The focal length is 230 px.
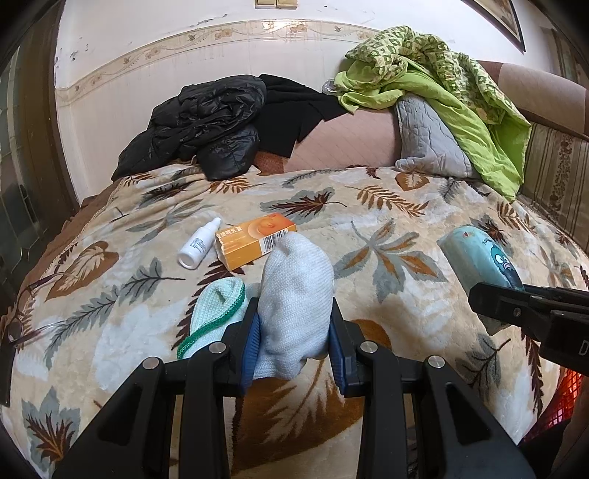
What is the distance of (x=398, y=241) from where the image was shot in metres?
0.300

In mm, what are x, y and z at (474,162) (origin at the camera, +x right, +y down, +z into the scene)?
(557, -256, 494)

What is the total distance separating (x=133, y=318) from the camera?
0.190 m

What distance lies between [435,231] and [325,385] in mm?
297

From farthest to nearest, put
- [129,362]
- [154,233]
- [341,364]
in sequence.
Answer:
[154,233] > [129,362] > [341,364]

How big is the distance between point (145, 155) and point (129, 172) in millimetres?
77

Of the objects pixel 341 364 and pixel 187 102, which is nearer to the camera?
pixel 341 364

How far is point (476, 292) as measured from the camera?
0.101 metres

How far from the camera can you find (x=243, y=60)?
2.096 ft

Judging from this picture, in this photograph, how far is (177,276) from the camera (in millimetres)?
249

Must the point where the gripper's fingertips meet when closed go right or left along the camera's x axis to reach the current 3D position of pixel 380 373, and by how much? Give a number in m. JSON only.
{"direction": "right", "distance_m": 0.029}

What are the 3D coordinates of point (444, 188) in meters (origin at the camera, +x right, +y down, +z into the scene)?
(0.396, -0.150, 0.486)

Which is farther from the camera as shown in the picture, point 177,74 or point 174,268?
point 177,74

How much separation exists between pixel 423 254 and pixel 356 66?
0.760m

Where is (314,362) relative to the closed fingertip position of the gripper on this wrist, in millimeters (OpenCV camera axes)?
(17, 58, 34)

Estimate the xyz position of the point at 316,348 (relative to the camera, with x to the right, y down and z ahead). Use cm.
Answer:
(1.0, 4.4, 9.1)

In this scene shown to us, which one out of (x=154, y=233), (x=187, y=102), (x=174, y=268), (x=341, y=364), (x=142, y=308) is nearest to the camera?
(x=341, y=364)

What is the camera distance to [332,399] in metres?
0.136

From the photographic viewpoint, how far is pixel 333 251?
0.944ft

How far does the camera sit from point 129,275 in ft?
0.807

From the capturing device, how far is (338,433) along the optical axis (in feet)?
0.368

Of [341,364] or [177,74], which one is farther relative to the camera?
[177,74]

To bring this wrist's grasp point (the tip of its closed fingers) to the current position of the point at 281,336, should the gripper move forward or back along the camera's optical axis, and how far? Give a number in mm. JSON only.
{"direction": "back", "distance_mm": 44}

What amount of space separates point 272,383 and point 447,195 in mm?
543

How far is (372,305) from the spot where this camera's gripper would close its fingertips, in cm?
11.5

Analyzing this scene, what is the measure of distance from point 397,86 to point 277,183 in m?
0.568

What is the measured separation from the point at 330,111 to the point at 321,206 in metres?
0.408
